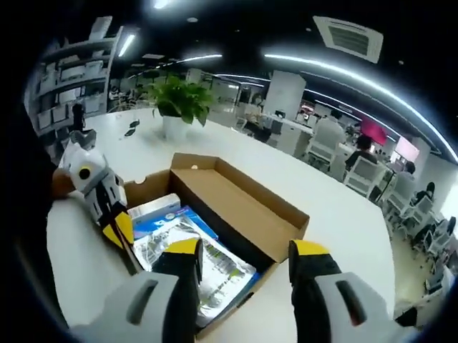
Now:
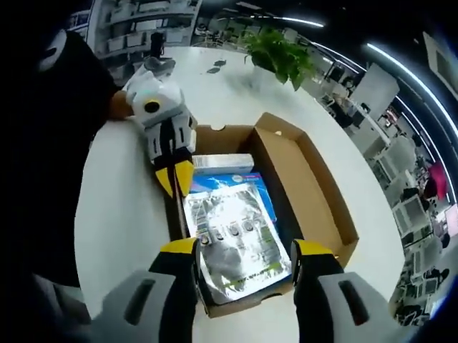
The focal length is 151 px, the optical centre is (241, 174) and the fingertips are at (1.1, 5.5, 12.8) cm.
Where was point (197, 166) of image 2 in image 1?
[134, 217]
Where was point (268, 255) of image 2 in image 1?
[223, 266]
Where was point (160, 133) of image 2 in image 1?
[97, 197]
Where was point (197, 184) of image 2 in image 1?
[138, 231]
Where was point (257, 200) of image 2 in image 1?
[193, 226]
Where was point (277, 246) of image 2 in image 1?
[228, 256]
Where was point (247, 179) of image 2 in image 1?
[179, 214]
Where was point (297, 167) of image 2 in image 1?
[220, 189]
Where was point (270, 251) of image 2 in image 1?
[223, 263]
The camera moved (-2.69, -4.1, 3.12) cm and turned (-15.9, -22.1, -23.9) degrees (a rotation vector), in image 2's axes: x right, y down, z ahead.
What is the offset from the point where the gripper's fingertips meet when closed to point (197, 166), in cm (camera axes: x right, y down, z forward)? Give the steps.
In image 1: (134, 217)
Lens distortion: large, but it mostly cancels out here
Without the rotation = (134, 217) rotated by (15.9, 22.1, 23.9) degrees = (206, 143)
Disparity in y = 143 - 166 = -23 px
Pixels from centre = 143 - 174 = -31 px
Depth = (focal length · move down - pixels from centre · move ahead) / disparity = (151 · (-4.1) - (-31) · 3.12) / (-23) = (-619.1 - (-96.72)) / (-23) = -522.38 / (-23) = 22.7 cm
Right of the camera = (x - centre x) · depth / focal length = (197 - 241) · 22.7 / 151 = -6.6 cm
Down from the camera = (y - centre y) · depth / focal length = (166 - 174) · 22.7 / 151 = -1.2 cm
From the fingertips = (right, down, depth) - fingertips = (-6.6, -1.2, 22.7) - (1.1, 5.5, 12.8) = (-7.7, -6.7, 9.9) cm
Is that point where the fingertips would close? no
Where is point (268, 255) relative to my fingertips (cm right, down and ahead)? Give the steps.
In image 1: (223, 266)
Lens distortion: large, but it mostly cancels out here
Without the rotation = (223, 266) rotated by (15.9, 22.1, 23.9) degrees = (256, 214)
Disparity in y = 214 - 255 = -41 px
Pixels from centre = 214 - 174 = 40 px
Depth = (focal length · move down - pixels from centre · move ahead) / disparity = (151 · (-4.1) - 40 · 3.12) / (-41) = (-619.1 - 124.8) / (-41) = -743.9 / (-41) = 18.1 cm
Right of the camera ≈ 3.7 cm
Down from the camera ≈ 11.0 cm
From the fingertips = (right, down, depth) - fingertips = (3.7, 11.0, 18.1) - (1.1, 5.5, 12.8) = (2.6, 5.5, 5.3) cm
Is that point where the fingertips would close? no
